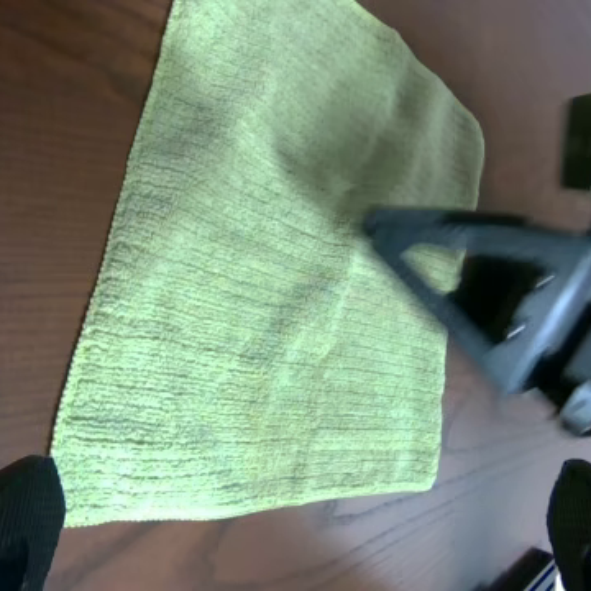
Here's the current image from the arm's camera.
What is the Euclidean distance from the gripper fingertips to the cloth seen at column 255, row 384? Tell me briefly.
=> The gap is 7.8 in.
